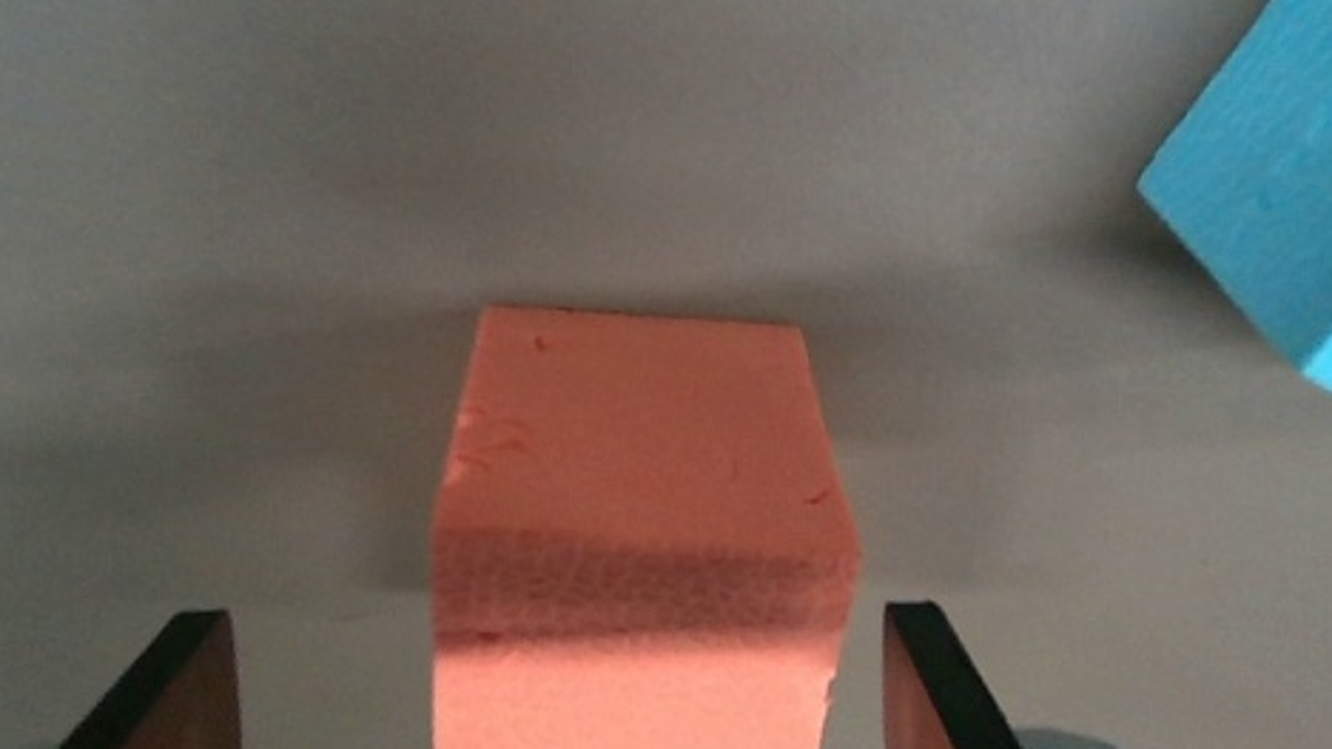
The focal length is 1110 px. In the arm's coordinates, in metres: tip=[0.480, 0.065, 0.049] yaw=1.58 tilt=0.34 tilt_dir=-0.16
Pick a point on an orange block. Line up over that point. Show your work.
Orange block: pixel (644, 531)
Where the gripper would land: (562, 616)
Error right in the picture ≈ 0.012 m
Error up in the picture ≈ 0.019 m
Picture right, in the arm's axes = (cos(yaw), sin(yaw)) = (cos(1.58), sin(1.58)) = (-0.009, 1.000)
Picture up, in the arm's axes = (-sin(yaw), cos(yaw)) = (-1.000, -0.009)
Move = error right × picture right + error up × picture up = 0.012 × (-0.009, 1.000) + 0.019 × (-1.000, -0.009) = (-0.019, 0.012) m
Target = tip + move = (0.480, 0.065) + (-0.019, 0.012) = (0.461, 0.077) m
Distance to move = √((-0.019)² + 0.012²) = 0.022 m
Lined up already (within 0.02 m)? 0.022 ≥ 0.02, so no
